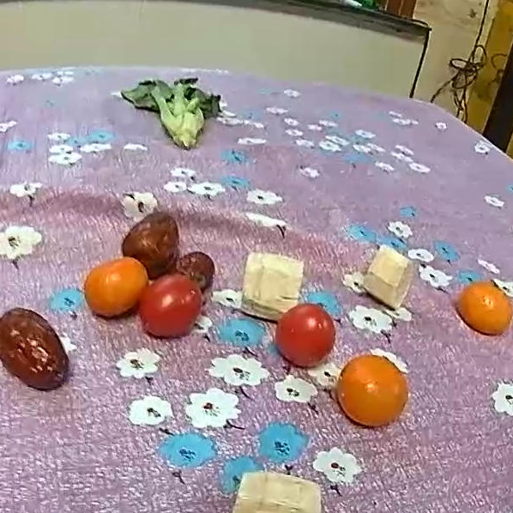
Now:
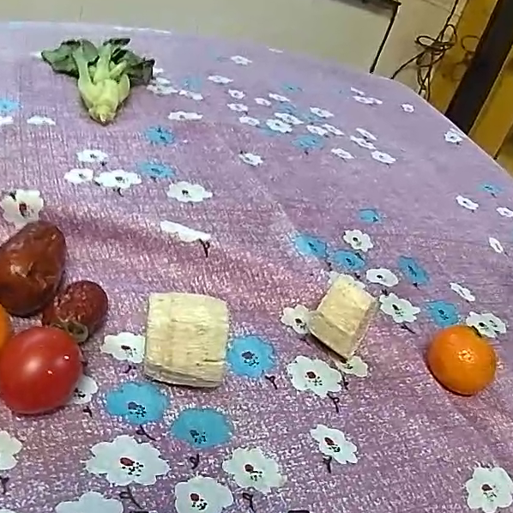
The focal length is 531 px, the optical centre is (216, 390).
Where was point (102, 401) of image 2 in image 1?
[216, 331]
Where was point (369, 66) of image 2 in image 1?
[408, 92]
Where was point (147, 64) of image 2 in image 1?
[214, 100]
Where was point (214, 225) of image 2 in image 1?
[285, 219]
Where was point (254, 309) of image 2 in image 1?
[321, 274]
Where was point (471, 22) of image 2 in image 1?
[498, 41]
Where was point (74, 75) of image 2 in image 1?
[154, 110]
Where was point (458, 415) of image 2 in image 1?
[484, 349]
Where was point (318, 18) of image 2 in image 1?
[357, 49]
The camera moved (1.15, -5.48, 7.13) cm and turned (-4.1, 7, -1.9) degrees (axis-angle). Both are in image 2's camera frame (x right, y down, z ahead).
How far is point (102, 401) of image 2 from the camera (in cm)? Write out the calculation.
Match in image 1: (216, 331)
Lens distortion: small
Without the rotation = (216, 331) rotated by (4.1, -7, 1.9) degrees = (153, 290)
Disparity in y = 290 − 401 = -111 px
Pixels from centre = 290 − 390 = -100 px
Depth = (focal length × move down − pixels from centre × move ahead) / disparity = (531 × (-5.48) − (-100) × 7.13) / (-111) = (-2909.88 − (-713)) / (-111) = -2196.88 / (-111) = 19.8 cm
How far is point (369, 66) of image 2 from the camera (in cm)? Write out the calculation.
Match in image 1: (408, 92)
Lens distortion: too large to triangulate
Estimated depth ≈ 125.9 cm
